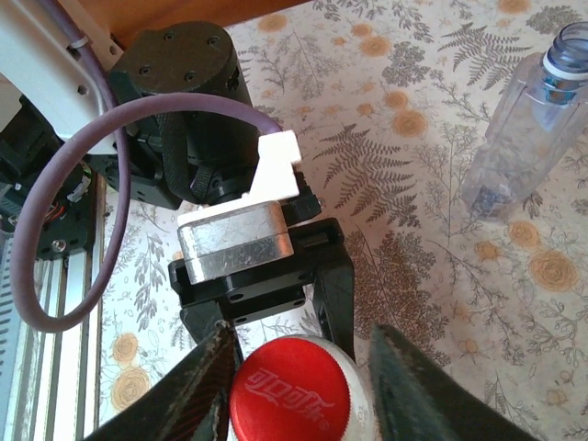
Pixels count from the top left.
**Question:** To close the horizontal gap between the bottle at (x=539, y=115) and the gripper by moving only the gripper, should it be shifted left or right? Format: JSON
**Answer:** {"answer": "right"}

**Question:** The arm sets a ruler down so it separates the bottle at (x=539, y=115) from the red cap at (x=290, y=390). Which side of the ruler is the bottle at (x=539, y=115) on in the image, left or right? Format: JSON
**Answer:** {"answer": "right"}

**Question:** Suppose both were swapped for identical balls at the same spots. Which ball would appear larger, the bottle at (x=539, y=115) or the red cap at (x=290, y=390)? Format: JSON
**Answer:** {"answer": "the red cap"}

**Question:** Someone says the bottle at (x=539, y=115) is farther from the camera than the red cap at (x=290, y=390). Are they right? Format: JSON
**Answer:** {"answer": "yes"}

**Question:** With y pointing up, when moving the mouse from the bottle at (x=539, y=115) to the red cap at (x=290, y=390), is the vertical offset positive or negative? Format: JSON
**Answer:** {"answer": "negative"}

